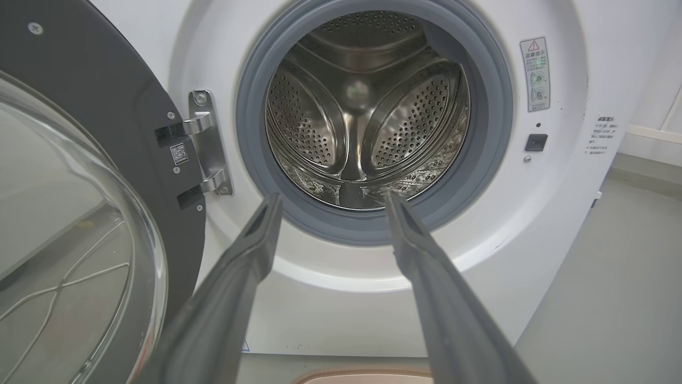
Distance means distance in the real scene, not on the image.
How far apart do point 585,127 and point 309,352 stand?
0.59 meters

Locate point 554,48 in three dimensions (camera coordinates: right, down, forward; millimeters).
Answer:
(232, -147, 274)

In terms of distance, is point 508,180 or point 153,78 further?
point 508,180

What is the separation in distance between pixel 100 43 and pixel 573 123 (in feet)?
1.57

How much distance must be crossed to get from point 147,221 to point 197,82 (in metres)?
0.19

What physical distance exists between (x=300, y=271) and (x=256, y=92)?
0.28 meters

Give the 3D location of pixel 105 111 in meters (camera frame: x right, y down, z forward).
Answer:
(-0.194, -0.061, 0.213)

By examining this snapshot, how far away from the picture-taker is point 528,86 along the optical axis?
0.971 feet

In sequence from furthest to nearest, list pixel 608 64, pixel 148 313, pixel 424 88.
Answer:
pixel 424 88
pixel 608 64
pixel 148 313

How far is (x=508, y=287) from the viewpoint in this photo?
42.3 cm

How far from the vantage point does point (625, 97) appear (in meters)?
0.28

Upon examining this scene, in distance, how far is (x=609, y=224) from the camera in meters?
0.91

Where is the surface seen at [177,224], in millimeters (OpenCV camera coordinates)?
(-182, 44, 294)

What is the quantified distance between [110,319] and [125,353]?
0.138 ft

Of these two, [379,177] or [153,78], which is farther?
[379,177]

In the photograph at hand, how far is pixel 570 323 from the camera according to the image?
1.974 feet

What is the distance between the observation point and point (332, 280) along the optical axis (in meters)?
0.44

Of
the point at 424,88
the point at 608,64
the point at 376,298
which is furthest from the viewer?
the point at 424,88

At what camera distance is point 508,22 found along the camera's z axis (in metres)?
0.27

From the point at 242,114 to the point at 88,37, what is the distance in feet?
0.50

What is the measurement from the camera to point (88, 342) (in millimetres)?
230

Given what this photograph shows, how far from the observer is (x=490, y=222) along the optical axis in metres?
0.39

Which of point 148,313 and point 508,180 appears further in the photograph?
point 508,180
